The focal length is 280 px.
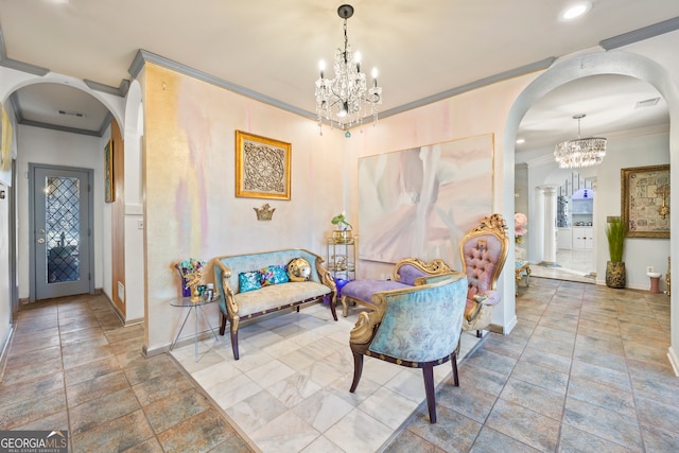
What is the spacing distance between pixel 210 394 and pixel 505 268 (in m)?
3.21

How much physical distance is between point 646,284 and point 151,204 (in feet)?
25.6

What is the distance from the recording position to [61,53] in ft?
8.66

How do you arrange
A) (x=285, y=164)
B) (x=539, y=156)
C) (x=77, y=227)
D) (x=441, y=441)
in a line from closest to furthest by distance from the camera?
1. (x=441, y=441)
2. (x=285, y=164)
3. (x=77, y=227)
4. (x=539, y=156)

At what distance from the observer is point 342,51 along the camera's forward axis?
2.42 metres

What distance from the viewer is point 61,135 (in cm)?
465

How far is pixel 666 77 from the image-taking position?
2342mm

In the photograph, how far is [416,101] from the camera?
3.79 metres

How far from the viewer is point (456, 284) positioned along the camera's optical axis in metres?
1.88

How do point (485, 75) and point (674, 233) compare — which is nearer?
point (674, 233)

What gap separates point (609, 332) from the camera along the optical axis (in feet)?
10.6

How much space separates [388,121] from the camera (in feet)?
13.8

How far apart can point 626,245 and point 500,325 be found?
4.07 metres

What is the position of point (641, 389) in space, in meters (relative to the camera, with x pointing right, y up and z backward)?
(2.34, -1.26, -2.16)

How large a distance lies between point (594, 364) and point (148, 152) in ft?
15.2

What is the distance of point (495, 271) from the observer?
2.96 metres

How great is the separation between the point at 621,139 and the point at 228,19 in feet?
22.5

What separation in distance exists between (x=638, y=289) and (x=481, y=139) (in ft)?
15.5

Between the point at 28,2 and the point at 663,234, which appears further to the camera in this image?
the point at 663,234

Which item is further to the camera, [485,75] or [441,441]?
[485,75]

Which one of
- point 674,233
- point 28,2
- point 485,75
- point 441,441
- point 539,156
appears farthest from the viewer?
point 539,156

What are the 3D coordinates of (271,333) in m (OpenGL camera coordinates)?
(-0.80, -1.26, -3.27)

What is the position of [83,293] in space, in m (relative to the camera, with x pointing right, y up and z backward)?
(-4.47, -1.17, -4.87)
